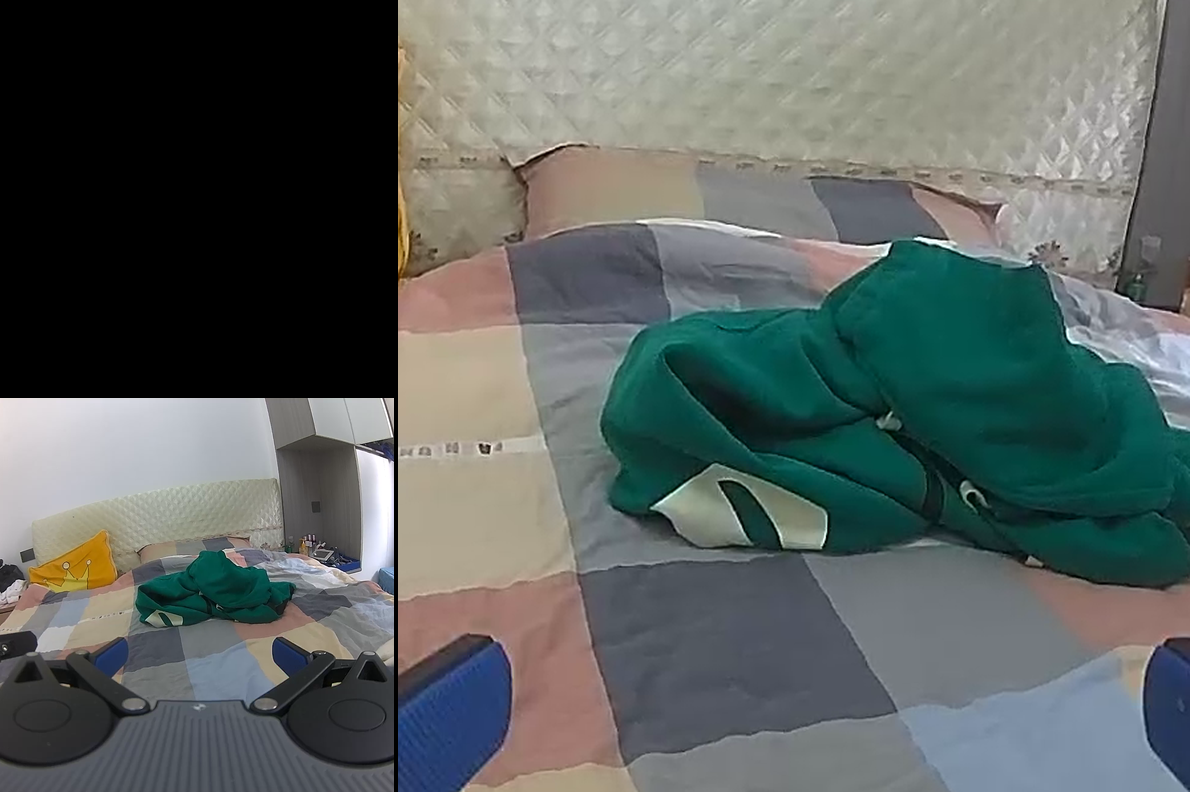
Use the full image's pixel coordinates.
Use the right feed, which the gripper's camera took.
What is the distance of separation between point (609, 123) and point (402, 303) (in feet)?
1.53

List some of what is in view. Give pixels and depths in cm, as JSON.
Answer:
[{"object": "hoodie", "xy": [920, 413], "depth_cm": 80.4}]

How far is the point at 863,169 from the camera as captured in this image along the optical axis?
1544mm

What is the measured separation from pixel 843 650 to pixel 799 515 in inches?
5.48

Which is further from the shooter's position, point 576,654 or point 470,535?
point 470,535

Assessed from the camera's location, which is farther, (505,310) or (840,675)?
(505,310)

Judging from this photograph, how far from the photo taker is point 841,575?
720 mm

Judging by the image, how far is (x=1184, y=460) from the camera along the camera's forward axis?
33.79 inches

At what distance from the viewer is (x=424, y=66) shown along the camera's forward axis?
1.30 m

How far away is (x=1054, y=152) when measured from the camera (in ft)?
5.41

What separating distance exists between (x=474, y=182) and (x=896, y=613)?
3.218 ft

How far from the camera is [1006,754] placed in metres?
0.55

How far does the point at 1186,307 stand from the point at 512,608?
1465mm

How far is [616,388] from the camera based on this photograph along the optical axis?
781 mm

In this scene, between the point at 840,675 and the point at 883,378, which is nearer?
the point at 840,675

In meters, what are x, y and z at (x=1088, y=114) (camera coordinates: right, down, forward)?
(0.508, -0.492, 1.648)

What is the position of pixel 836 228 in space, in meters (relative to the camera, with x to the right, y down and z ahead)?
(0.057, -0.234, 1.381)

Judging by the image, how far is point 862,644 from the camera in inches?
25.42
